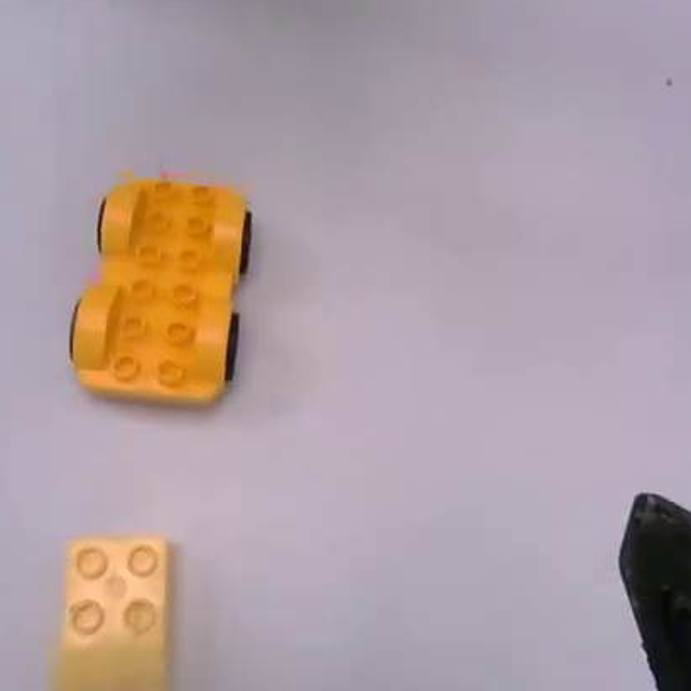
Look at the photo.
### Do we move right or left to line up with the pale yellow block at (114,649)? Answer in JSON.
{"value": "left"}

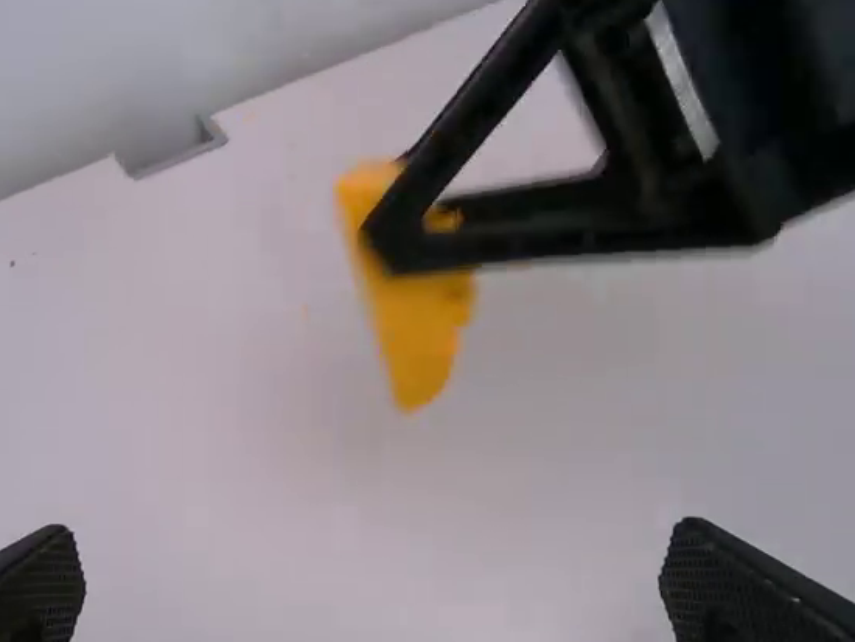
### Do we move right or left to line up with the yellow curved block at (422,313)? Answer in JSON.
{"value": "right"}

